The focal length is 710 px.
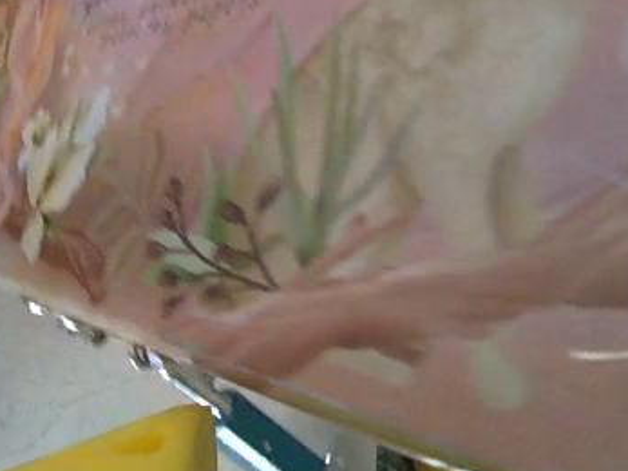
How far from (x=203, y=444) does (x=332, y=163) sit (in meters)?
0.036

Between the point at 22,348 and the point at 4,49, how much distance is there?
0.590 ft

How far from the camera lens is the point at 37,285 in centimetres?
11.9

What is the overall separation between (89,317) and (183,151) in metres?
0.030

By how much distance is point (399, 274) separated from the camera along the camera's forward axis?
6.8 centimetres

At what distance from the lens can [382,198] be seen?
2.80 inches

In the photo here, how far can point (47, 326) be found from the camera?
294mm

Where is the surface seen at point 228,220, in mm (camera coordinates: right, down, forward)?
(-10, -2, 87)

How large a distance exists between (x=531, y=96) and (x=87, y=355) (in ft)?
0.772

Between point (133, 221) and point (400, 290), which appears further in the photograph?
point (133, 221)

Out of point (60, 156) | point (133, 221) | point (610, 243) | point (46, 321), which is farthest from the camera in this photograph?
point (46, 321)

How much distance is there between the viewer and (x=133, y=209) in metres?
0.102

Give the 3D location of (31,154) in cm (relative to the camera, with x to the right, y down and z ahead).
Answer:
(-5.3, -1.5, 13.1)

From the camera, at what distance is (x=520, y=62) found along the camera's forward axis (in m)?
0.064

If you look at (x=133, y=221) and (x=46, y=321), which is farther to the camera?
(x=46, y=321)

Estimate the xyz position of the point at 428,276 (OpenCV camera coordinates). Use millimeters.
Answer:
(10, 4, 66)

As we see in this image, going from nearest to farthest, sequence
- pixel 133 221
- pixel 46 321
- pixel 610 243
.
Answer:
1. pixel 610 243
2. pixel 133 221
3. pixel 46 321

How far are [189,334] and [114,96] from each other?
47 millimetres

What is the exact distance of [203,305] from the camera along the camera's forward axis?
8.7 cm

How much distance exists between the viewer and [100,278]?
0.104 metres

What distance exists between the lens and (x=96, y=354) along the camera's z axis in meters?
0.261

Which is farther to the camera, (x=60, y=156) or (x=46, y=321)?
(x=46, y=321)

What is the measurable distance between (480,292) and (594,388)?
0.012m
